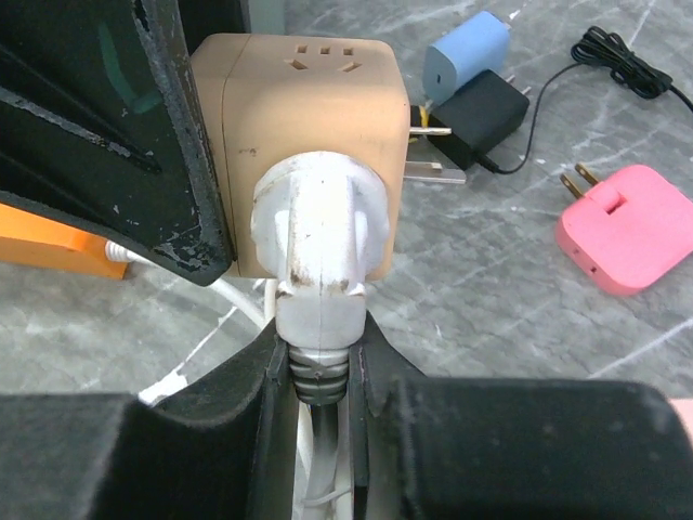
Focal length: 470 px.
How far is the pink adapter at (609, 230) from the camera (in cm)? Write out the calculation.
Physical span ≈ 6.8 cm
Edges: (576, 264), (663, 177)
Span in the image = √((663 − 576)² + (264 − 177)²) = 123 px
Distance = focal length × physical span / span in the image = 470 × 6.8 / 123 = 26.0 cm
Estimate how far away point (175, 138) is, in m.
0.10
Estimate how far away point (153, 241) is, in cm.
11.4
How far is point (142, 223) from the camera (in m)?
0.11
